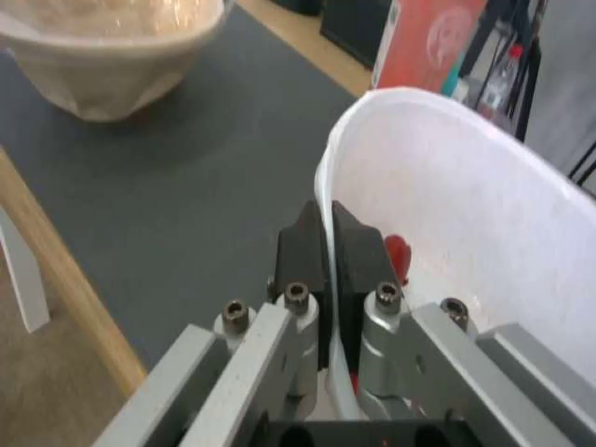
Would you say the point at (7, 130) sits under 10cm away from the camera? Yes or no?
no

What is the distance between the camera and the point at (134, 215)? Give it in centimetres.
21.8cm

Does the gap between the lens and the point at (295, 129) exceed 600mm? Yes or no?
no

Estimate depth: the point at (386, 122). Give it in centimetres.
18.6cm

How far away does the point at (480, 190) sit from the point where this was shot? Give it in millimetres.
207mm

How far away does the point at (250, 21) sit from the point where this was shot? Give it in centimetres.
52.0cm

